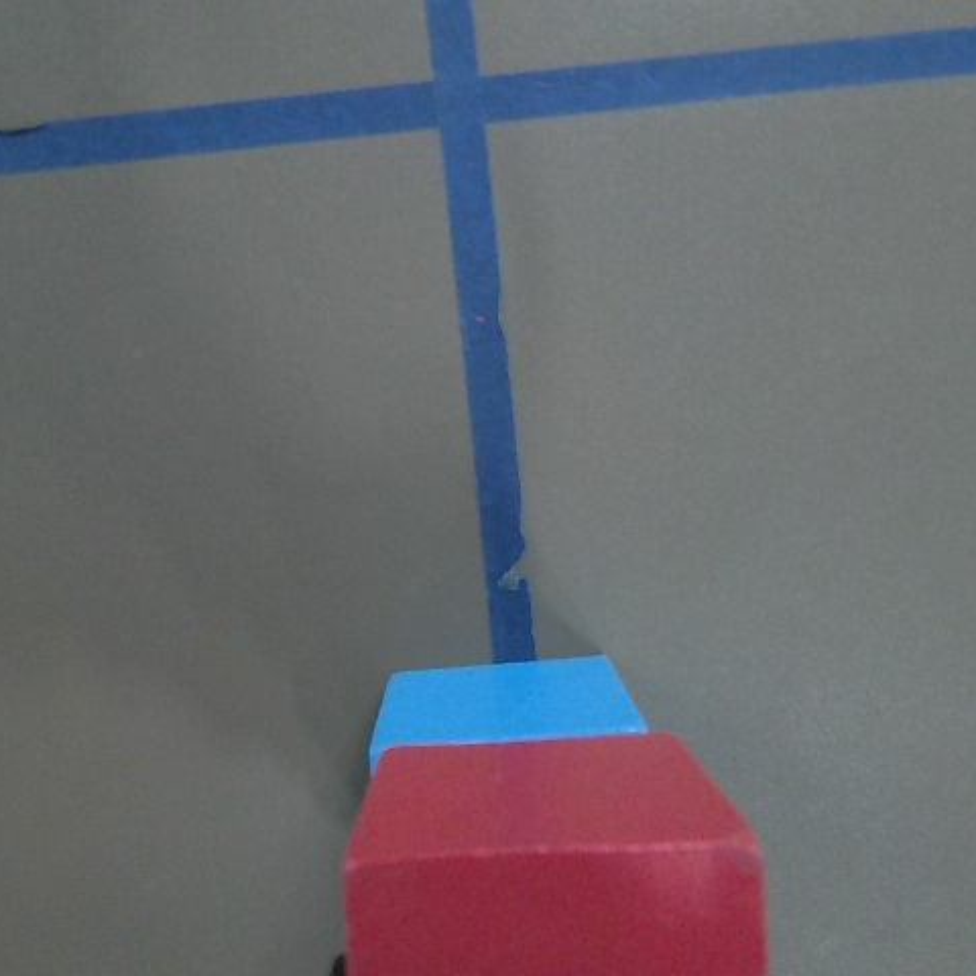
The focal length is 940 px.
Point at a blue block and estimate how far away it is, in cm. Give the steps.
Pixel: (572, 696)
Edges: (377, 723), (624, 688)
Apparent span = sqrt((624 - 377)^2 + (723 - 688)^2) = 249 px
Actual span ≈ 4.9 cm
Distance = focal length * actual span / apparent span = 940 * 4.9 / 249 = 18.5 cm
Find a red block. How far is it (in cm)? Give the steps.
Pixel: (564, 855)
Edges: (348, 855), (761, 855)
Apparent span = 761 - 348 = 413 px
Actual span ≈ 5.0 cm
Distance = focal length * actual span / apparent span = 940 * 5.0 / 413 = 11.4 cm
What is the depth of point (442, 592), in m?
0.214
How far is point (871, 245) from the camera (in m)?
0.209
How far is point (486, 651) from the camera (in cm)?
21.5
